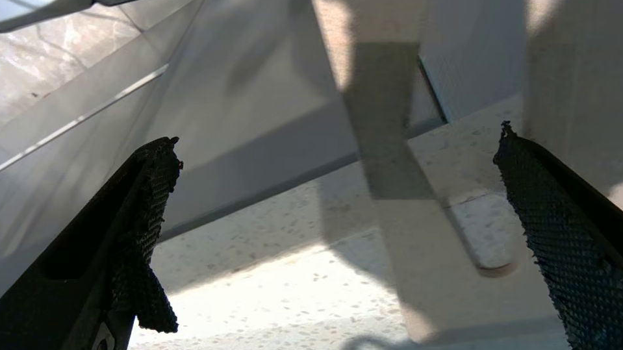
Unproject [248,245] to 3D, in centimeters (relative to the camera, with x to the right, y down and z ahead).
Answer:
(-2.8, 3.1, 18.4)

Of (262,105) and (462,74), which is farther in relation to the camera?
(262,105)

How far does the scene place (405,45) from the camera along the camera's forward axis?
107 millimetres

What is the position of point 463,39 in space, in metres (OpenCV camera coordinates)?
(0.089, -0.080, 0.246)

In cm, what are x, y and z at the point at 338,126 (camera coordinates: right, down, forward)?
(1.6, -2.9, 25.3)

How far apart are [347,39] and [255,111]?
22.8 cm

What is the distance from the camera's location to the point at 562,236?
0.090m

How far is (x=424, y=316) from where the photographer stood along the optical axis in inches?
7.54

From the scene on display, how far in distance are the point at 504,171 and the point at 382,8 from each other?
5.8 cm

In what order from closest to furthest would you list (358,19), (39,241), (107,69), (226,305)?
(358,19) < (226,305) < (39,241) < (107,69)

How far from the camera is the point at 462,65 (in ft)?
0.755

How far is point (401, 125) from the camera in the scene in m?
0.122

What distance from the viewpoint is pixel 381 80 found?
0.113m

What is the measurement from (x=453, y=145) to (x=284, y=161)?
0.120 m

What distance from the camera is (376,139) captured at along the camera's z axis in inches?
4.92

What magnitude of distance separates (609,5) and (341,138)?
15.1 centimetres

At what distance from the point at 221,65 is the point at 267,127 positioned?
184 millimetres

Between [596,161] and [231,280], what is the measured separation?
141 mm

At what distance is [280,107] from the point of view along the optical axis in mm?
309

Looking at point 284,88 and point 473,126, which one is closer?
point 473,126

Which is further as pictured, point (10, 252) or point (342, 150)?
point (10, 252)

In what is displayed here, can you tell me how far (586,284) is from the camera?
0.270 feet

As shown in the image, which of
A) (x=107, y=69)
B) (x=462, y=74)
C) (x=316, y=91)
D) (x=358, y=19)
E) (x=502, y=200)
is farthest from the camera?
(x=107, y=69)
